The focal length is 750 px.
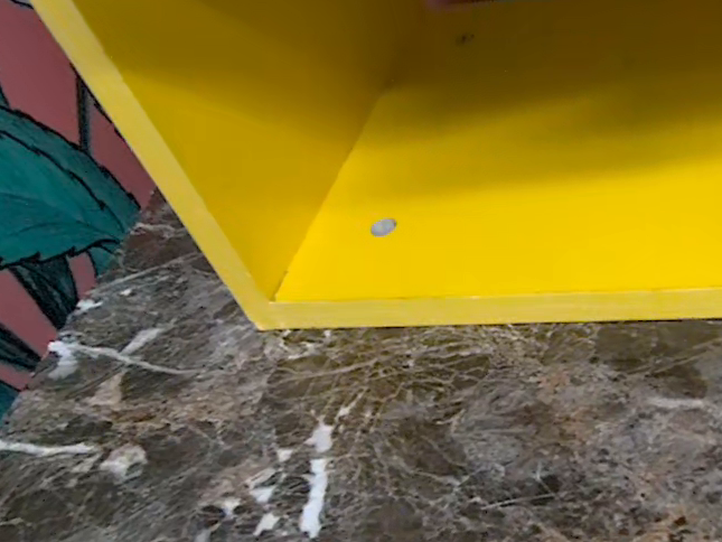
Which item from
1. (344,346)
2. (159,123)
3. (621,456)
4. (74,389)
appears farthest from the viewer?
(74,389)

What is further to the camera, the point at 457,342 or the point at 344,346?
the point at 344,346

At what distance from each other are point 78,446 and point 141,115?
109 mm

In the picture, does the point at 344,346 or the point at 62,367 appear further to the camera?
the point at 62,367

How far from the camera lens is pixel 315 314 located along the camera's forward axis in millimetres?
280

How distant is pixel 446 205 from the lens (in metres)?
0.288

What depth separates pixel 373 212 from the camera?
301 mm

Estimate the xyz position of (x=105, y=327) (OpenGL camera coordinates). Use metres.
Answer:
(-0.090, -0.023, -0.333)

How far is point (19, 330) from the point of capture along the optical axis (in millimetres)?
407

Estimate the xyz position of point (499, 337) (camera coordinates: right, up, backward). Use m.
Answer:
(0.045, -0.020, -0.246)

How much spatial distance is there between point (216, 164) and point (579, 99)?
138 mm

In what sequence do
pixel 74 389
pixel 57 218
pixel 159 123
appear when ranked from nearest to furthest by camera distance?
pixel 159 123
pixel 74 389
pixel 57 218

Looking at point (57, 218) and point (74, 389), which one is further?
point (57, 218)

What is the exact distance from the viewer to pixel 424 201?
0.294 metres

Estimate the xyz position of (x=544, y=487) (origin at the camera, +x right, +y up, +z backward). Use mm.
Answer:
(49, -55, -199)

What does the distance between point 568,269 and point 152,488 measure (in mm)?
145

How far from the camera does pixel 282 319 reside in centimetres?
28.8

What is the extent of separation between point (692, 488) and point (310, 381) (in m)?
0.133

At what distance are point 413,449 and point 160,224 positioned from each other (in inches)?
7.36

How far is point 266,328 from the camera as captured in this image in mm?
293

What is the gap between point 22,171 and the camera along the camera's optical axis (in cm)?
42.4

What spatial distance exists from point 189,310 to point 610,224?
0.163 metres

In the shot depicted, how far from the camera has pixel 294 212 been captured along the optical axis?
300mm
